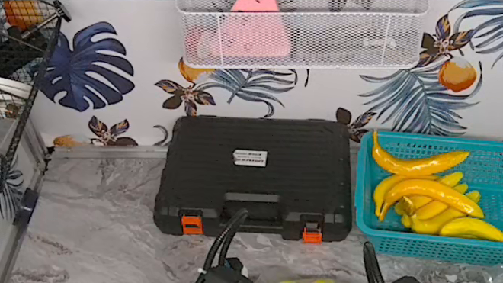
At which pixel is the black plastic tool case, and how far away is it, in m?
(249, 178), 1.103 m
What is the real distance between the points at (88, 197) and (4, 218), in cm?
16.7
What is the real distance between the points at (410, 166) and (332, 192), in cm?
17.3
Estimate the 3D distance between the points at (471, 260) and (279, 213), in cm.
36.2
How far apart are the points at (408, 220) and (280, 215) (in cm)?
24.0
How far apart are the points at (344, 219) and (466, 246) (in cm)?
22.0
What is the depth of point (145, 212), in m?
1.135
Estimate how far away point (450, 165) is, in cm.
113.0
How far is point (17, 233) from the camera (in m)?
1.164
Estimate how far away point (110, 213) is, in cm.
114.0
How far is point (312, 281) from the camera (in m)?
0.955
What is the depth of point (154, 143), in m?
1.280
